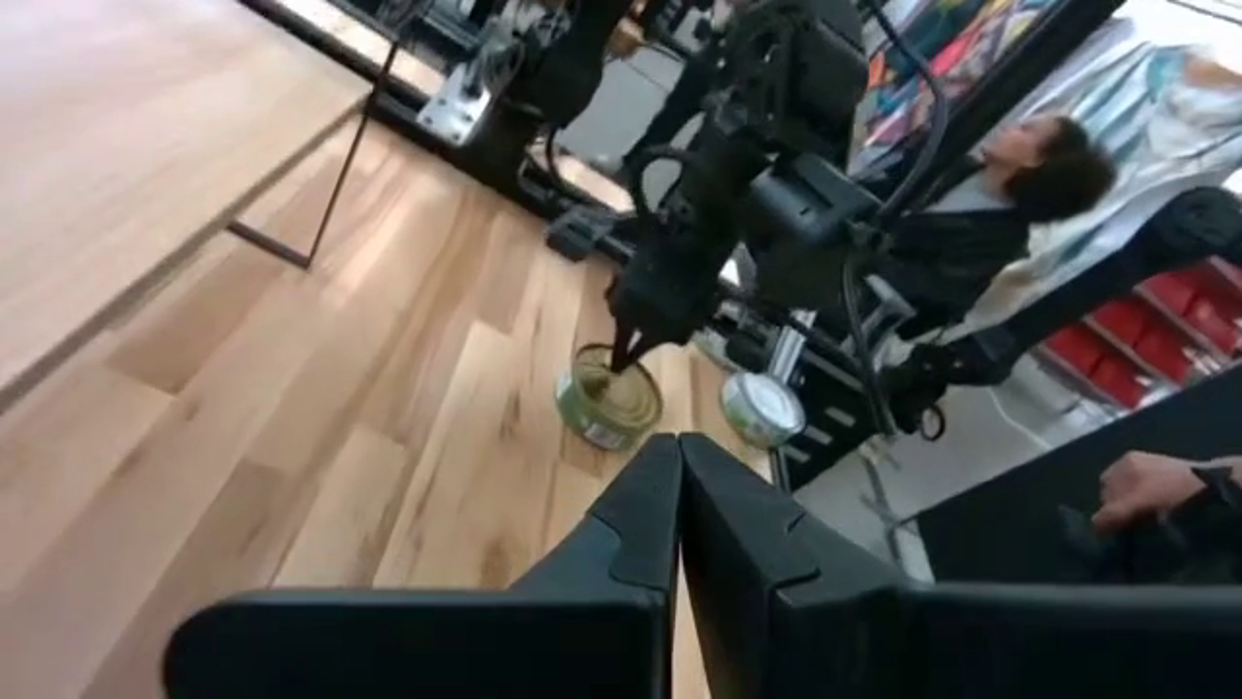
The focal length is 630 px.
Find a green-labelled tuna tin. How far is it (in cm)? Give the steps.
Pixel: (610, 404)
Edge pixels: (567, 372), (650, 426)
Apparent size = sqrt((650 - 567)^2 + (426 - 372)^2) = 99 px
Physical size: about 7.8 cm
Distance from the camera = focal length * physical size / apparent size = 630 * 7.8 / 99 = 49.6 cm
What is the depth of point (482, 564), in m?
0.374
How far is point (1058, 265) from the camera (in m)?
2.524
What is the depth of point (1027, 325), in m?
0.816
